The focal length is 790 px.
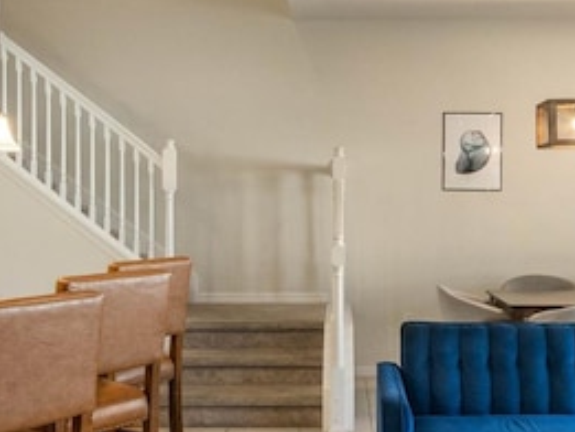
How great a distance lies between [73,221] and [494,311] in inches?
122

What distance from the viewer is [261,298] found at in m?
6.96

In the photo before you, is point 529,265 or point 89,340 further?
point 529,265

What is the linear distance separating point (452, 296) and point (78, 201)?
9.88 feet

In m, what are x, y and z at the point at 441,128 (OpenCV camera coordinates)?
(1.36, -0.77, 6.84)

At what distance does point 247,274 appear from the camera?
22.9 ft

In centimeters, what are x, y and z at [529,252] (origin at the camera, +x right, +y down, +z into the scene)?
(213, 32, 679)

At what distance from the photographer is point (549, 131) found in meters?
4.93

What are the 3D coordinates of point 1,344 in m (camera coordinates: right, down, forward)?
(-0.75, 0.34, 2.12)

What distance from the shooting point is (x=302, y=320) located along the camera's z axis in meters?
5.86

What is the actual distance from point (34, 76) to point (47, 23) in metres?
1.15

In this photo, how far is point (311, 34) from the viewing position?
22.7 feet

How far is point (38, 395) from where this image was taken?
2208mm

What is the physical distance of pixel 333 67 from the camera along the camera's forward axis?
22.7ft

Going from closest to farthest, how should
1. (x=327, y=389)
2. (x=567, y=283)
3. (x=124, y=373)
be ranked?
1. (x=124, y=373)
2. (x=327, y=389)
3. (x=567, y=283)

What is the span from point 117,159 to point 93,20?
1281 mm

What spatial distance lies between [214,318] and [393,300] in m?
1.73

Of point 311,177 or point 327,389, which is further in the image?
point 311,177

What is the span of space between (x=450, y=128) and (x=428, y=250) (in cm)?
108

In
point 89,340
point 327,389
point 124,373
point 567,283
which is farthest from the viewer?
point 567,283

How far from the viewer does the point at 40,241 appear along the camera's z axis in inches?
234

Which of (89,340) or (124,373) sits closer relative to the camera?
(89,340)

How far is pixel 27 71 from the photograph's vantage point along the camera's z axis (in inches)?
271
